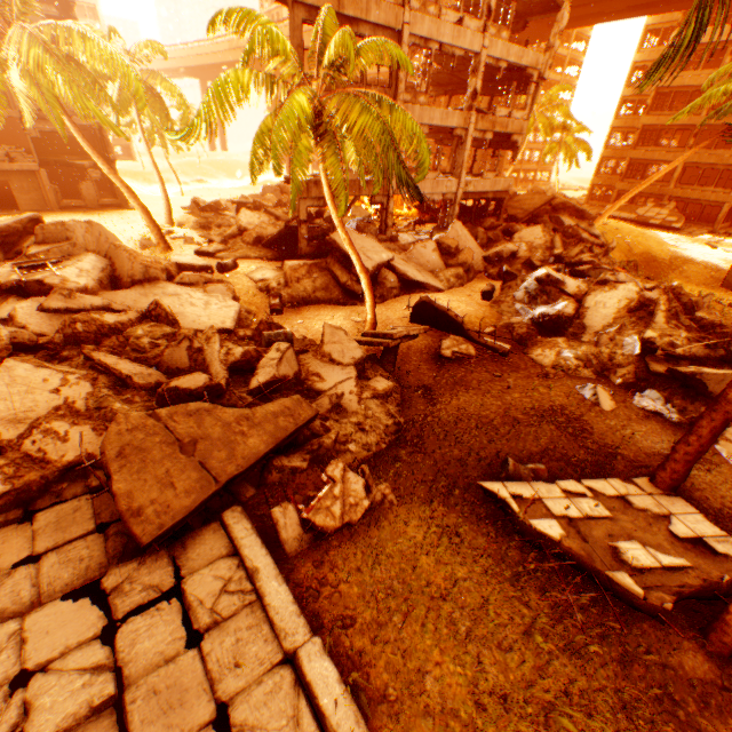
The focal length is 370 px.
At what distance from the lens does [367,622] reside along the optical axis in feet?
16.4

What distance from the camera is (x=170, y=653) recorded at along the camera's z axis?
4449 millimetres

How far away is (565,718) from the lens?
13.5 feet

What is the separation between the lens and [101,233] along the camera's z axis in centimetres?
1457

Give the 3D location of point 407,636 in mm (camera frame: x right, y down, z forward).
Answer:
(551, 3568, 4828)

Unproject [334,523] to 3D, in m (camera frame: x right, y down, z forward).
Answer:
(-0.51, 2.56, 5.97)

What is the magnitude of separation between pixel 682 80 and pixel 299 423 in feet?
161

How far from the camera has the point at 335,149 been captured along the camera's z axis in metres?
9.68

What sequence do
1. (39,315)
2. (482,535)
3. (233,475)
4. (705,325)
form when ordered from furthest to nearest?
(705,325) > (39,315) > (482,535) > (233,475)

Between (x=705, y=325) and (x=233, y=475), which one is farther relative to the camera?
(x=705, y=325)

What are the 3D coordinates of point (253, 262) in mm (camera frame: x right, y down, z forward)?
(-5622, -5166, 18266)

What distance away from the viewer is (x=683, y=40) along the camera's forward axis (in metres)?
5.41

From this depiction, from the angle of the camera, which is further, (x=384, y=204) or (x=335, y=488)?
(x=384, y=204)

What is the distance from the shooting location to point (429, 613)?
5102 millimetres

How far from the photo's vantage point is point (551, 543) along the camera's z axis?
20.8 ft

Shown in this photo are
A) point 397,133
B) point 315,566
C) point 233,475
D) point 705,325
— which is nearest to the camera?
point 315,566

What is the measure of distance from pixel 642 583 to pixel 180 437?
25.2 feet

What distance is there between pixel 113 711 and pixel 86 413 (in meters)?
5.10

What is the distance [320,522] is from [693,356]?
37.4 feet

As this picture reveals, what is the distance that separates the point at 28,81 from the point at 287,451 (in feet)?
61.0

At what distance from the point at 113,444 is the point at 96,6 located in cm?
8244

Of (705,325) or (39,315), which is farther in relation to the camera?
(705,325)

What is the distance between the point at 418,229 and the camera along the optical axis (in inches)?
947
